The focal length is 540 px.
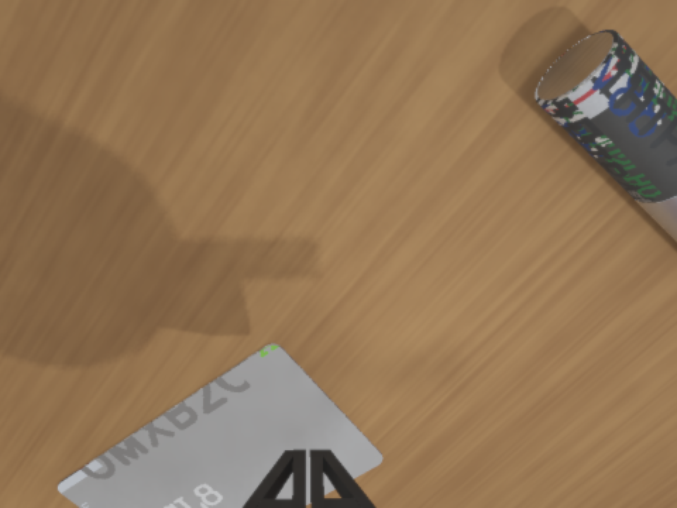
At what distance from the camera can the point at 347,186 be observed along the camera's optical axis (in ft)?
0.42

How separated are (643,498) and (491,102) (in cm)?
14.1

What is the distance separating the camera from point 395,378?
15.2 cm

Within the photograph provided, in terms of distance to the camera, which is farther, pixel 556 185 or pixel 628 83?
pixel 556 185

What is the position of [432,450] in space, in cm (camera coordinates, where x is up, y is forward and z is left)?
(-5.9, 16.4, -2.8)

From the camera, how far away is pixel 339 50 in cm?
11.4

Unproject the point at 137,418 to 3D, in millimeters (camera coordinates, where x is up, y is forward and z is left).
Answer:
(-47, 151, 58)

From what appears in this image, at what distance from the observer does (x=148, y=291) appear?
13.5cm

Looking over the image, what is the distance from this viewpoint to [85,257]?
0.13 metres

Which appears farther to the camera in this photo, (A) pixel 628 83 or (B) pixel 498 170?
(B) pixel 498 170

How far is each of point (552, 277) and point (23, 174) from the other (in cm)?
13.1

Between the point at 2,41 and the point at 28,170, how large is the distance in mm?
27

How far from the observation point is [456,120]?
123mm

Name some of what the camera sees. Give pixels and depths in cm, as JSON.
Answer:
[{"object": "card", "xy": [224, 442], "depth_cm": 15.6}, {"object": "battery", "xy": [655, 153], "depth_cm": 11.0}]

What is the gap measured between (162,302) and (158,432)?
0.141 ft

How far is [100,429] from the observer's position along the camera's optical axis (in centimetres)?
15.2

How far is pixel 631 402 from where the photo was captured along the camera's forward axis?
161 millimetres

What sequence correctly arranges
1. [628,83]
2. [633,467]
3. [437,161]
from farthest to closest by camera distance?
[633,467], [437,161], [628,83]
